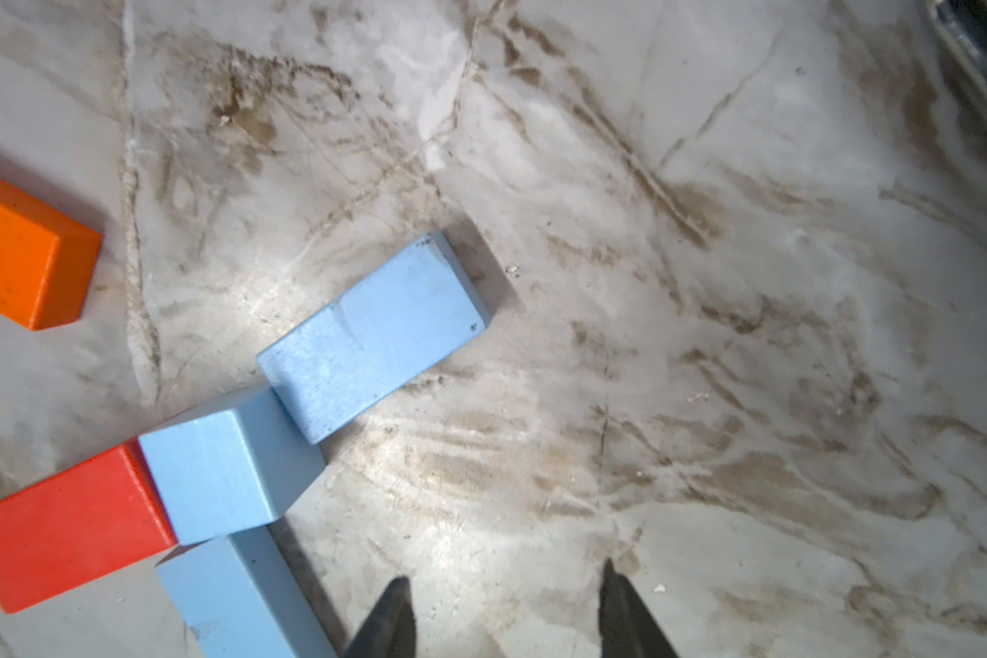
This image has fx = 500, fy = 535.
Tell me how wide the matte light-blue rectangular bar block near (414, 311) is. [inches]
1.1 in

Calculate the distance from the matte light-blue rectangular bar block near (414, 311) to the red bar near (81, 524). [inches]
It's about 4.1 in.

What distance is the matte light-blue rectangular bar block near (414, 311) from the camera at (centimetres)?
Depth: 13.1 cm.

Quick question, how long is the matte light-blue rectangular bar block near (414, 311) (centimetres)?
Roughly 6.2 cm at its longest.

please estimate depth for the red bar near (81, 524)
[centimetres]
It's about 13.2 cm away.

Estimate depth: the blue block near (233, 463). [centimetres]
Close to 12.6 cm.

